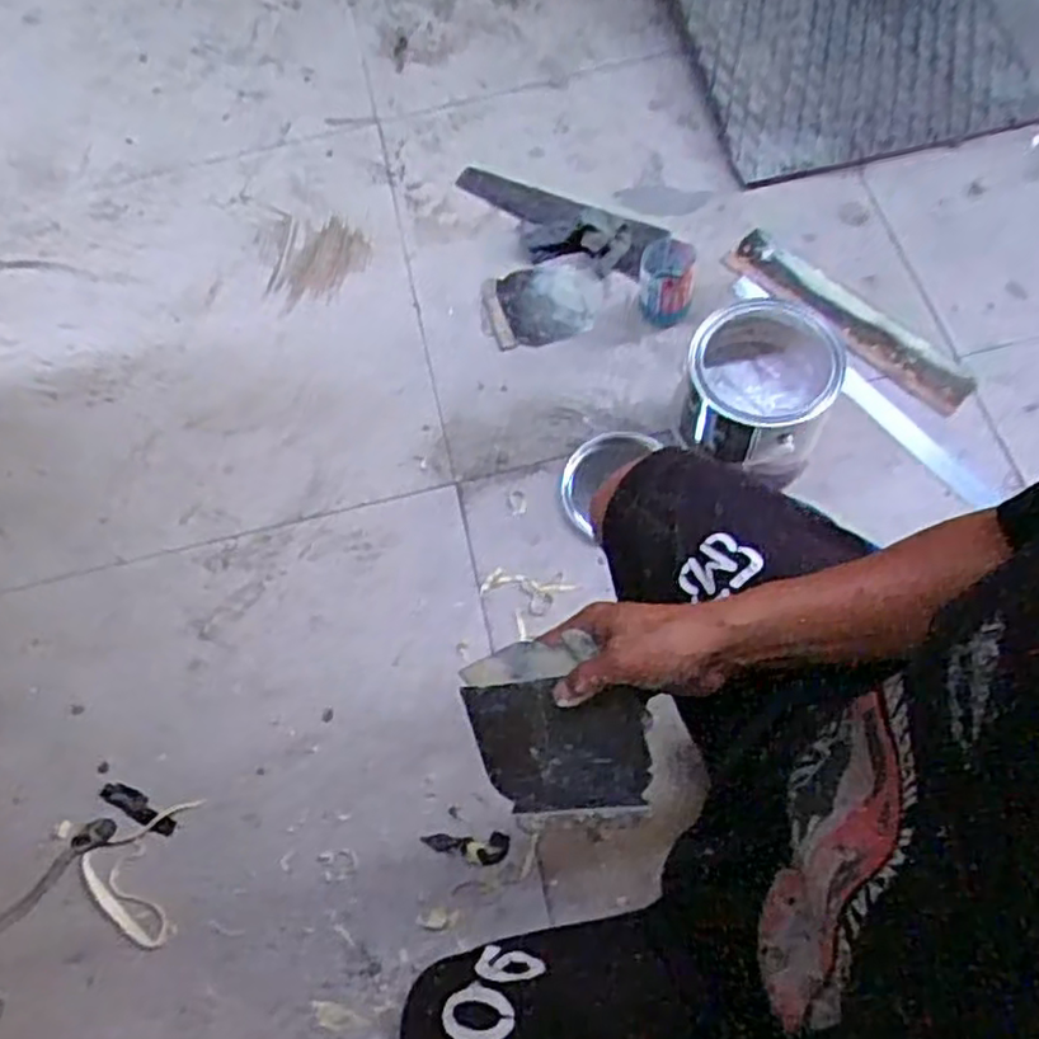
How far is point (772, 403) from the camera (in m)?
0.867
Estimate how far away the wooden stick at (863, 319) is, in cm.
104.7
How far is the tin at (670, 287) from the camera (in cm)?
105.1
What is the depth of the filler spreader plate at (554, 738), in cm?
58.4
